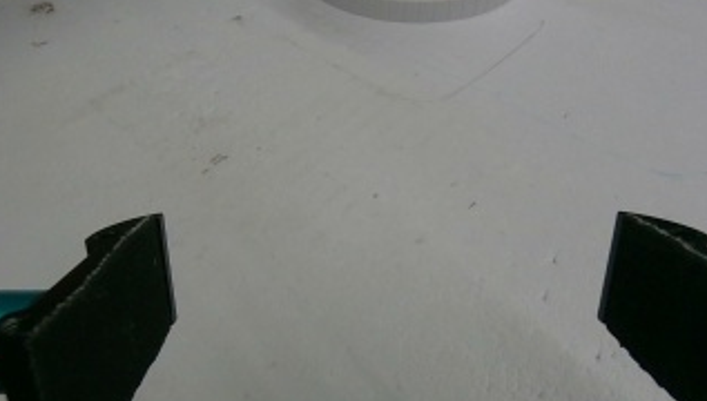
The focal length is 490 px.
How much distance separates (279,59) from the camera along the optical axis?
30.5 centimetres

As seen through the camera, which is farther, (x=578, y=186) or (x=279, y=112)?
(x=279, y=112)

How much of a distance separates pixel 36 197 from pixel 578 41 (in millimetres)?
322

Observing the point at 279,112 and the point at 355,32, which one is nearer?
the point at 279,112

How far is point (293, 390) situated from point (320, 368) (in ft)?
0.039

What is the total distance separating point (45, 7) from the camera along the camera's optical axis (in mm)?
358

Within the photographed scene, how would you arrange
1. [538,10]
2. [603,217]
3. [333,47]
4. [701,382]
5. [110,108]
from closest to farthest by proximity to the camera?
[701,382] → [603,217] → [110,108] → [333,47] → [538,10]

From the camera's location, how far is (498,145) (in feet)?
0.811

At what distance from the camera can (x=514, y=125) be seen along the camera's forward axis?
25.8 centimetres

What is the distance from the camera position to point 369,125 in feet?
0.848

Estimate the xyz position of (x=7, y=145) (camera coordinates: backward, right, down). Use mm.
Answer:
(-252, -185, -29)

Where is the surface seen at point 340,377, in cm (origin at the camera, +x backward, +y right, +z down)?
(-16.6, -0.5, 6.2)

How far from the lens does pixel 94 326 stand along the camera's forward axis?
66 mm

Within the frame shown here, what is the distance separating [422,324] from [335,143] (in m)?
0.108

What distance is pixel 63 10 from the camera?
356 millimetres

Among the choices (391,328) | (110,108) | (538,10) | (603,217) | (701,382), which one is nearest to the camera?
(701,382)

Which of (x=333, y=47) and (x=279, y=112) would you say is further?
(x=333, y=47)

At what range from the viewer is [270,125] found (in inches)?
10.22

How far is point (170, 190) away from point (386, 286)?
114mm

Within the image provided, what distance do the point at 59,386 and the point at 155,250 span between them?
0.101ft

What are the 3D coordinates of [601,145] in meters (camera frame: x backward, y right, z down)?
(-0.246, 0.123, -0.027)

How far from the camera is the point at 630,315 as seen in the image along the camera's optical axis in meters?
0.090

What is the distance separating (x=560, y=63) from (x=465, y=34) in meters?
0.063
